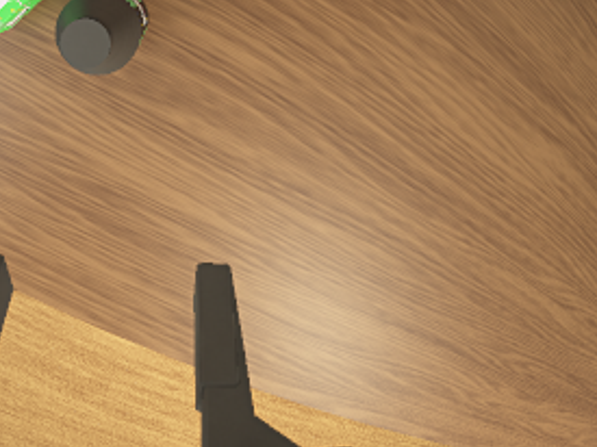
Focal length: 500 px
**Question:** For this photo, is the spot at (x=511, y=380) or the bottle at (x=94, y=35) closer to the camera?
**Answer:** bottle at (x=94, y=35)

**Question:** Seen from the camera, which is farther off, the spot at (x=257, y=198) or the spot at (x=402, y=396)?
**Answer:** spot at (x=402, y=396)

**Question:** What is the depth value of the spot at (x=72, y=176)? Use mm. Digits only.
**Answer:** 427

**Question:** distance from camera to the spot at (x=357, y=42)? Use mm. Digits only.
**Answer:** 425

